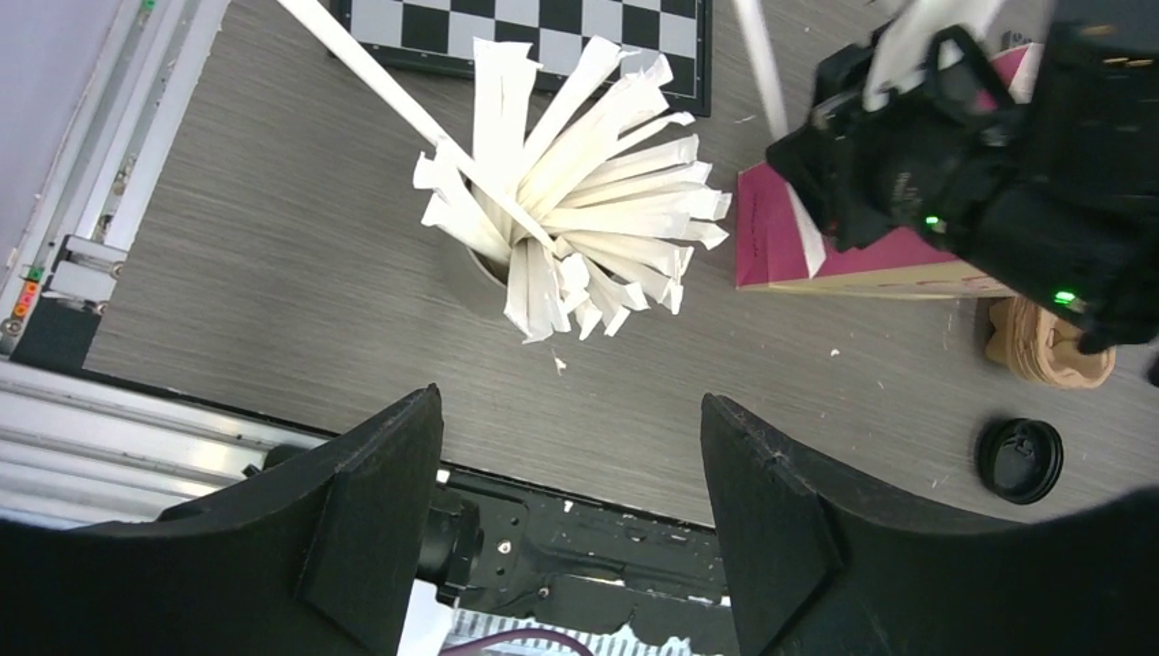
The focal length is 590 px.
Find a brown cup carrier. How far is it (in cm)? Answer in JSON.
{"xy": [1032, 345], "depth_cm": 57.0}
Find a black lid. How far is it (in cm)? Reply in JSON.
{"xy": [1020, 444], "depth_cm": 62.6}
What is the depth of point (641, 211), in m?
0.31
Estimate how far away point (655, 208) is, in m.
0.30
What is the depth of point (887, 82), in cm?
24.8
